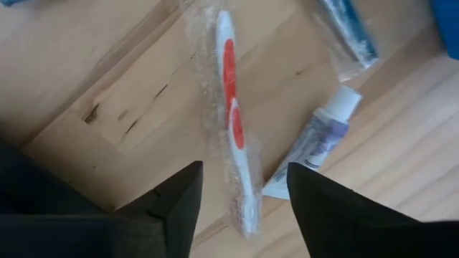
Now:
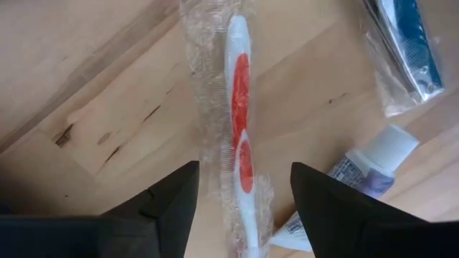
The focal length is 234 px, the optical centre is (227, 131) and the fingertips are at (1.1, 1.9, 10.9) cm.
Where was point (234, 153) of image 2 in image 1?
[228, 116]
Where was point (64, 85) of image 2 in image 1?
[92, 72]
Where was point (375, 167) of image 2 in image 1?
[334, 117]
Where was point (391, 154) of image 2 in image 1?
[344, 106]
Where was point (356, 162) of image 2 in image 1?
[320, 117]
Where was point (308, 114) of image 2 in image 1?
[283, 83]
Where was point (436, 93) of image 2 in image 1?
[374, 61]
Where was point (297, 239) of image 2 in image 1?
[284, 188]
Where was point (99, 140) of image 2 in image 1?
[119, 117]
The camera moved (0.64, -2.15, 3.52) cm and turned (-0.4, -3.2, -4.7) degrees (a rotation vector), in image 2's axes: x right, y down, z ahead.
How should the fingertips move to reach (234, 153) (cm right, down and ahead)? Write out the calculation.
Same point in image 1: (228, 116)
Lens distortion: small
Corrected for the turn = (228, 116) rotated by (0.4, 3.2, 4.7) degrees = (242, 115)
Parallax in y = 115 - 153 = -38 px
Pixels from centre = 115 - 131 = -16 px
Depth = (focal length · move down - pixels from centre · move ahead) / parallax = (234 · (-2.15) - (-16) · 3.52) / (-38) = (-503.1 - (-56.32)) / (-38) = -446.78 / (-38) = 11.8 cm
Right of the camera = (x - centre x) · depth / focal length = (234 - 227) · 11.8 / 234 = 0.4 cm
Down from the camera = (y - centre y) · depth / focal length = (153 - 131) · 11.8 / 234 = 1.1 cm
Offset = (right, down, depth) - fingertips = (0.4, 1.1, 11.8) - (1.1, 1.9, 10.9) = (-0.7, -0.8, 0.9) cm
Is that point where the fingertips would close? maybe
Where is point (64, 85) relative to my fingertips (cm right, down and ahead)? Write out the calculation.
Same point in image 1: (92, 72)
Lens distortion: small
Corrected for the turn = (92, 72) rotated by (0.4, 3.2, 4.7) degrees = (114, 62)
Parallax in x = 114 - 64 = 50 px
Pixels from centre = 114 - 227 = -113 px
Depth = (focal length · move right - pixels from centre · move ahead) / parallax = (234 · 0.64 - (-113) · 3.52) / 50 = (149.76 - (-397.76)) / 50 = 547.52 / 50 = 11.0 cm
Right of the camera = (x - centre x) · depth / focal length = (64 - 227) · 11.0 / 234 = -7.7 cm
Down from the camera = (y - centre y) · depth / focal length = (85 - 131) · 11.0 / 234 = -2.2 cm
Offset = (right, down, depth) - fingertips = (-7.7, -2.2, 11.0) - (1.1, 1.9, 10.9) = (-8.8, -4.1, 0.1) cm
Is that point where the fingertips would close? no
